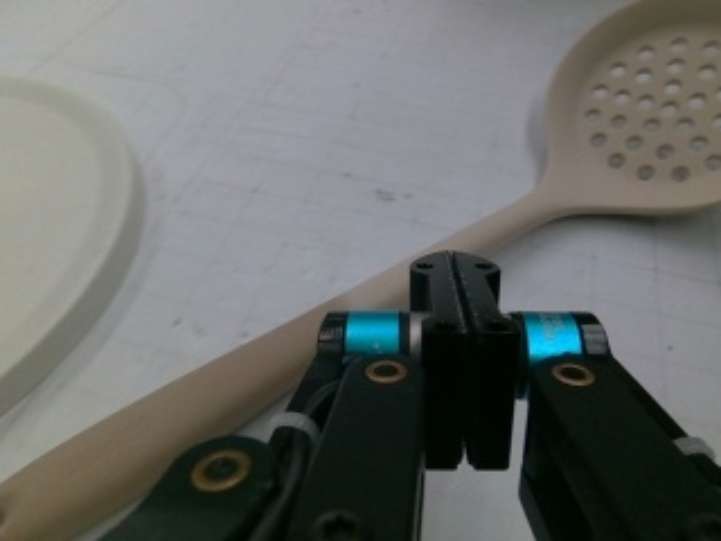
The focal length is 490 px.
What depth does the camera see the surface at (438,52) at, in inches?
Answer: 11.0in from the camera.
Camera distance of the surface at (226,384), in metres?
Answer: The camera is 0.148m from the surface at (226,384).
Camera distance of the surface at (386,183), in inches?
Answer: The depth is 8.5in.
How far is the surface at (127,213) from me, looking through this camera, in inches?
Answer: 7.8in from the camera.
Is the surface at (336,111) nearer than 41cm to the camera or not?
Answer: Yes
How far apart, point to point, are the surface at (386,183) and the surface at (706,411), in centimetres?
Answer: About 14.7cm apart.
